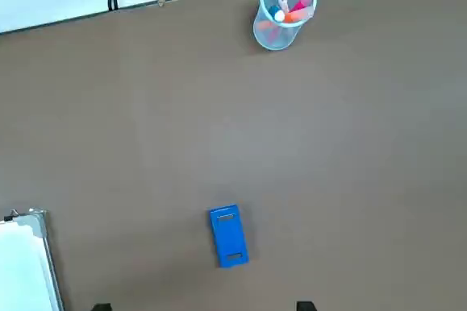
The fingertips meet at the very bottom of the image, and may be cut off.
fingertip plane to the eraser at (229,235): 399 millimeters
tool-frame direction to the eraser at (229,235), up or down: Down
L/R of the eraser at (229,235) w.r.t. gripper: Right
